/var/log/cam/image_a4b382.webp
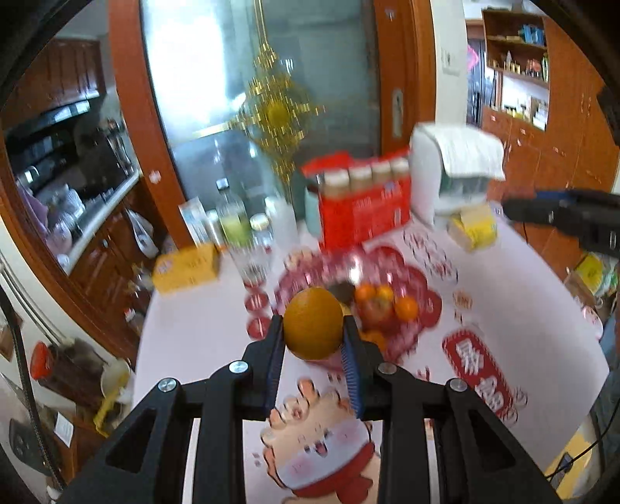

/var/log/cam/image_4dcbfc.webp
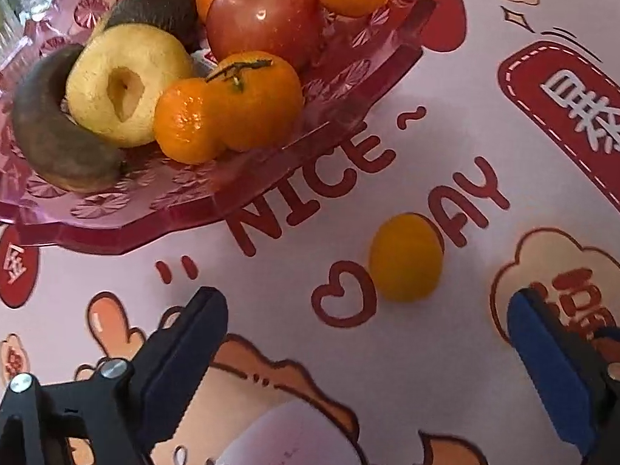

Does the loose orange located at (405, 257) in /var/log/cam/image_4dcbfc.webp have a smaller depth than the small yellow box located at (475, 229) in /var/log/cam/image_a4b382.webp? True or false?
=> True.
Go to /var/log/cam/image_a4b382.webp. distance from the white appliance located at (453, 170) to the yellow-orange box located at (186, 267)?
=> 0.699 meters.
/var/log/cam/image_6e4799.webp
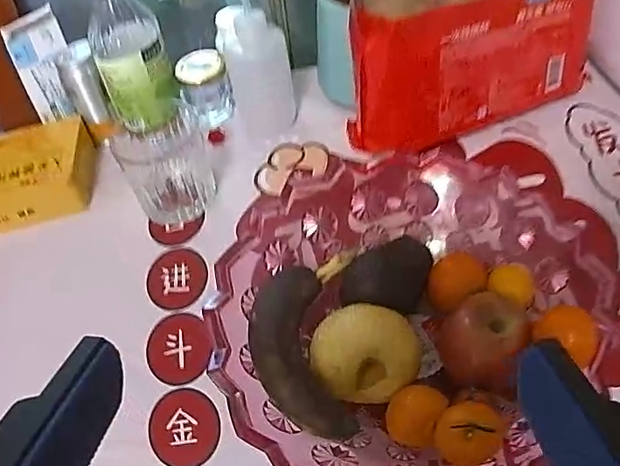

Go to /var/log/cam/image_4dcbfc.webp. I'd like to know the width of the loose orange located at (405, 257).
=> 0.031 meters.
